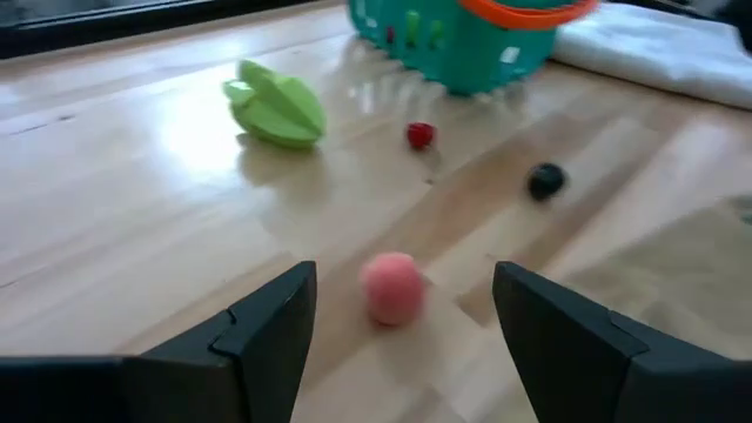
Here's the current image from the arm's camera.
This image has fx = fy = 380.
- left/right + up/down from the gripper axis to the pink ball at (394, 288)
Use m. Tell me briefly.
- Move the gripper 0.003 m left and 0.033 m down.
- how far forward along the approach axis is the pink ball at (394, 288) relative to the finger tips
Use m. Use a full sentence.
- Depth-wise, along the approach, the pink ball at (394, 288) lies in front of the fingers by 0.051 m.
